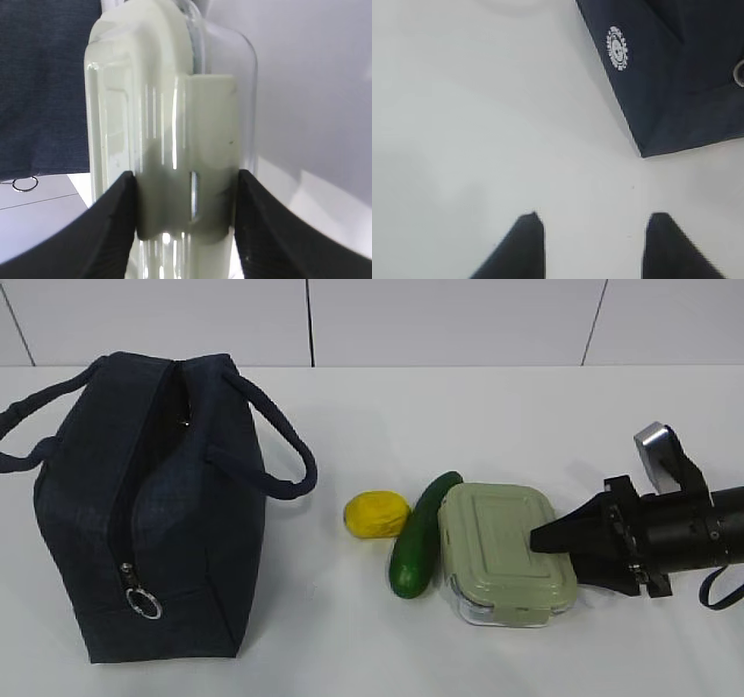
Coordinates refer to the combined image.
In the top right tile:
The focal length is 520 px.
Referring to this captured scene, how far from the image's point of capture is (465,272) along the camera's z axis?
364 mm

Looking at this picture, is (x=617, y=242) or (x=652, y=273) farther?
(x=617, y=242)

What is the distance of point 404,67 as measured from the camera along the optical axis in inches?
18.84

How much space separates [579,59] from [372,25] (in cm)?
20.7

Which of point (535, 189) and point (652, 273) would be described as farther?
point (535, 189)

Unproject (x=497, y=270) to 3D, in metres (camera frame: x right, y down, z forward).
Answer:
(-0.011, 0.023, 0.092)

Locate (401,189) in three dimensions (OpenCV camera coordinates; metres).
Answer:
(-0.119, 0.038, 0.404)

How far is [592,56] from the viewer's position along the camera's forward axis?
475mm

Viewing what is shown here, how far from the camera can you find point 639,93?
0.377 meters

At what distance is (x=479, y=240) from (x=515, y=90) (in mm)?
140

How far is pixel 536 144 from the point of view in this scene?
16.58 inches

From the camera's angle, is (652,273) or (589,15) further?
(589,15)

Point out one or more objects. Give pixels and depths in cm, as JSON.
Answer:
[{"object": "bag", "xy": [701, 5], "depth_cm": 28.8}]

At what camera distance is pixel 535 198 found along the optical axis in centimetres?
39.3

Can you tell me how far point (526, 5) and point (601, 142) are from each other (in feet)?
0.599

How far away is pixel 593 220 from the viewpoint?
1.245 ft

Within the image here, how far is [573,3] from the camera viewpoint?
1.700ft

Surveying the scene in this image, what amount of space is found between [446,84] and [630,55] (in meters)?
0.179
